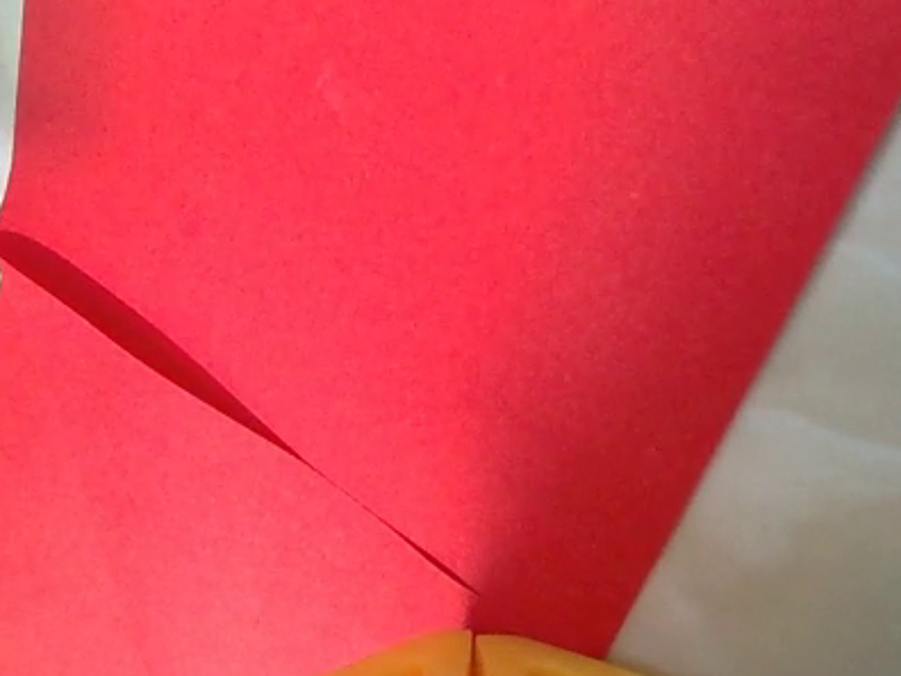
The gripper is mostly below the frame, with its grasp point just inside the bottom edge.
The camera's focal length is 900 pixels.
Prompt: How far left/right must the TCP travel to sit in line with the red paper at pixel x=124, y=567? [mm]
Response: left 50 millimetres

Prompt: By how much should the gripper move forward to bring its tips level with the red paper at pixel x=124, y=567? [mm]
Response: about 28 millimetres

